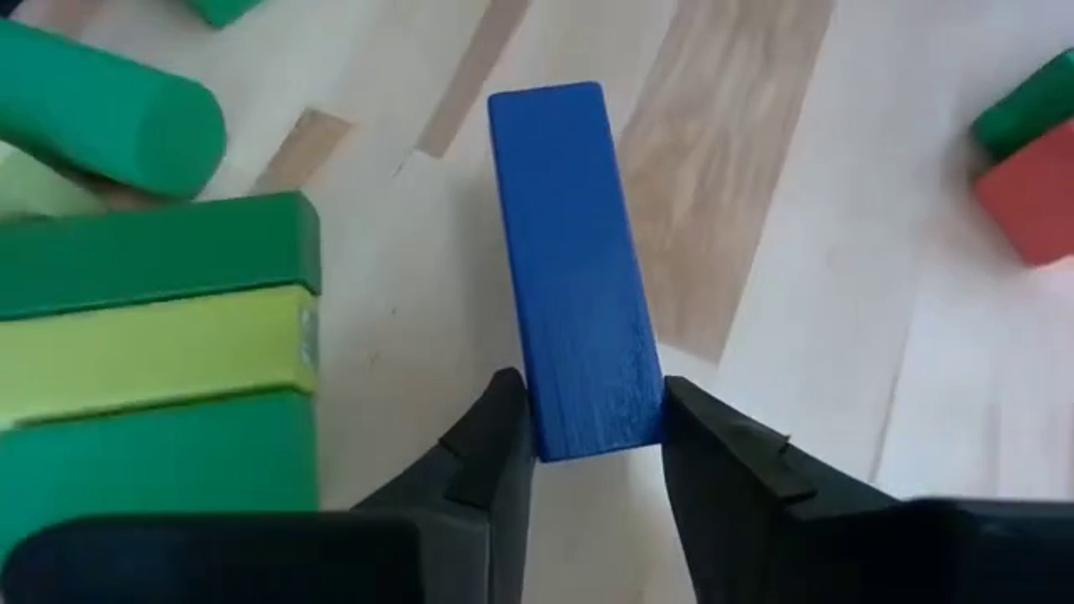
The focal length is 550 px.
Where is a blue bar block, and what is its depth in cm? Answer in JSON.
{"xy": [594, 380], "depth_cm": 10.0}
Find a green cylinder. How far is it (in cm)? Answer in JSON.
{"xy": [103, 114], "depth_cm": 12.5}
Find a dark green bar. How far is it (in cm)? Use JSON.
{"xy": [121, 259], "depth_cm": 12.6}
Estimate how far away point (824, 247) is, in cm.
14.8
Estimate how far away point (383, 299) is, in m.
0.139
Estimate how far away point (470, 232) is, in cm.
14.6
